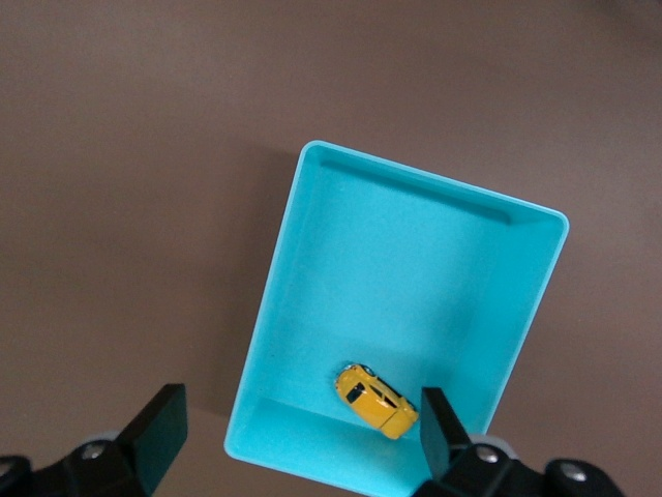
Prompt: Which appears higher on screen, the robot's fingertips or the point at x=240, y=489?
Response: In the photo, the robot's fingertips appear higher than the point at x=240, y=489.

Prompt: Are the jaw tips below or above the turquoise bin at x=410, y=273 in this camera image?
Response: In the camera image, the jaw tips are below the turquoise bin at x=410, y=273.

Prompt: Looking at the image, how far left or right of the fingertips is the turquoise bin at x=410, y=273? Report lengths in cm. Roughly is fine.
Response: Roughly 10 cm right for the turquoise bin at x=410, y=273.

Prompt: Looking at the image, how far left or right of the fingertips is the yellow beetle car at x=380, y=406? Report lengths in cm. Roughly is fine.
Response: Roughly 7 cm right for the yellow beetle car at x=380, y=406.

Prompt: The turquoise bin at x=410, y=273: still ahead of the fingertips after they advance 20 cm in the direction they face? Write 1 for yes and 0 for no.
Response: 1

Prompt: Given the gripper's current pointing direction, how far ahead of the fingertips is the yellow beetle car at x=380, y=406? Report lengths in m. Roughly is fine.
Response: 0.27 m.

